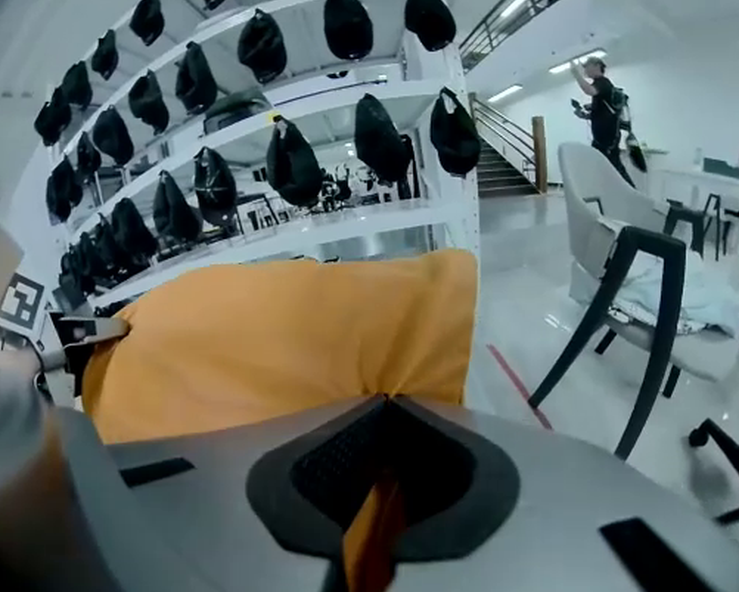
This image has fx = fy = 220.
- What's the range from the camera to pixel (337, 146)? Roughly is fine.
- 1.09 m
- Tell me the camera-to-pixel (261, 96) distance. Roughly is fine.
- 0.66 m
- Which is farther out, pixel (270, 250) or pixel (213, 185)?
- Pixel (270, 250)
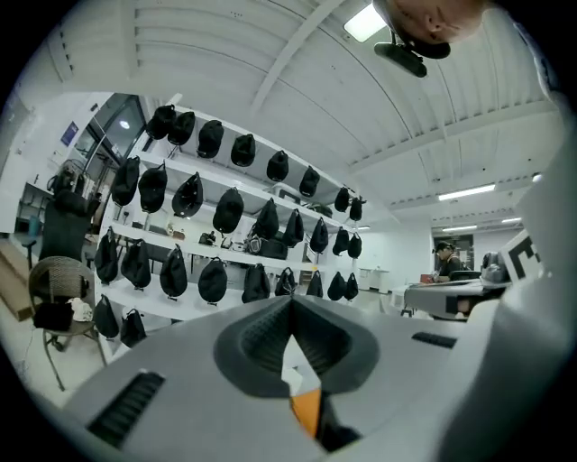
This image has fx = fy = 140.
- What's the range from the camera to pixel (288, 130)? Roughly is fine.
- 1.80 m
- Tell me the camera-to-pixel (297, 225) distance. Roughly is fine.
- 0.91 m
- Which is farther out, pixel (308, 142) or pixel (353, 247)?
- Pixel (308, 142)
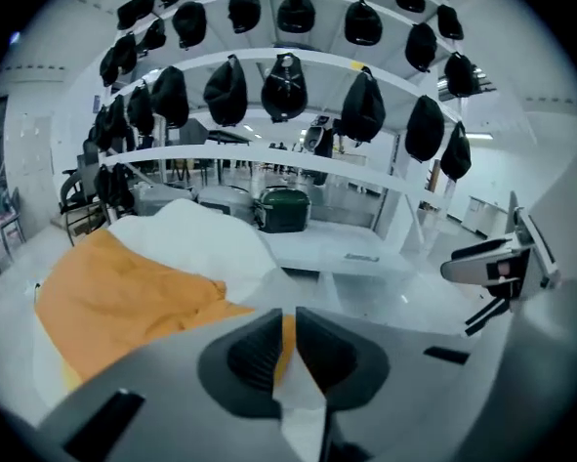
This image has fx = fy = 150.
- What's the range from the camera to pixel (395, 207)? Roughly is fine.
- 0.98 m
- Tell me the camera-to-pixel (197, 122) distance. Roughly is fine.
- 1.30 m
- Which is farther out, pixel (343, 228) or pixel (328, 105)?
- Pixel (343, 228)
